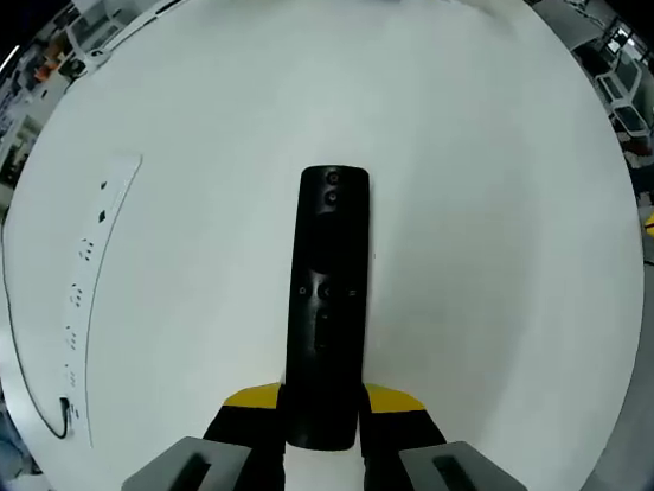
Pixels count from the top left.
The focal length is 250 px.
Input: Need to know how much deeper the spot at (380, 330) is than the black remote at (328, 299).
Output: Around 2.1 centimetres, I think.
Input: Camera-to-white bench at (492, 228) range?
Output: Depth: 13.9 centimetres.
Input: Give the 3D distance separating the black remote at (328, 299) and the white bench at (492, 228).
Output: Around 11.7 centimetres, point to point.
Input: What is the Euclidean distance between the spot at (279, 198) and the spot at (380, 330)?
Output: About 9.7 centimetres.
Input: What distance separates the spot at (476, 208) from the camera?
Output: About 14.2 centimetres.
Input: how far away is the spot at (154, 412) from the camera in this shot
Output: Its depth is about 12.0 centimetres.
